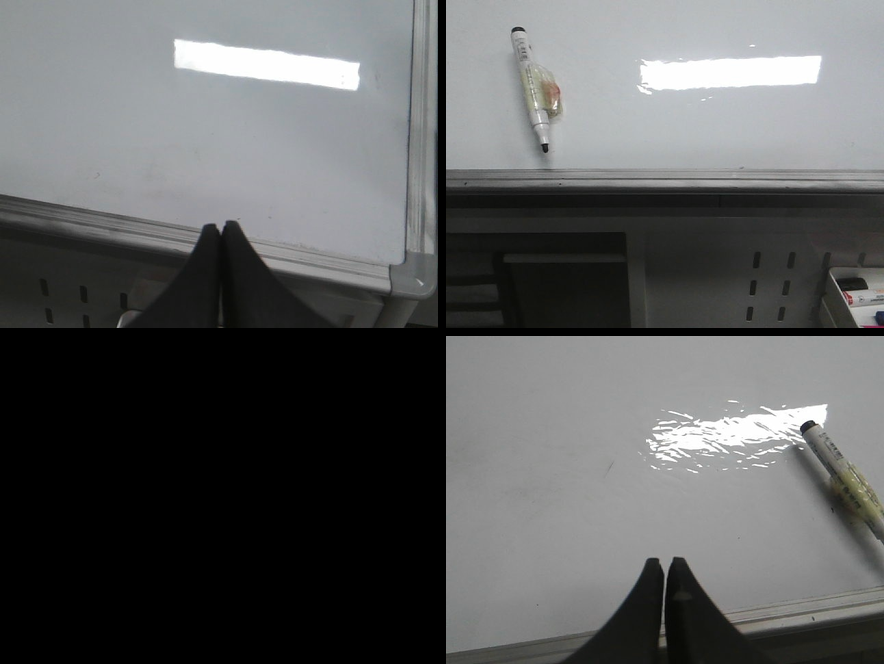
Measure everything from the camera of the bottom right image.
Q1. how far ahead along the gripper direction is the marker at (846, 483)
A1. 0.145 meters.

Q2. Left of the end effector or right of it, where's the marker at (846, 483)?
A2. Right.

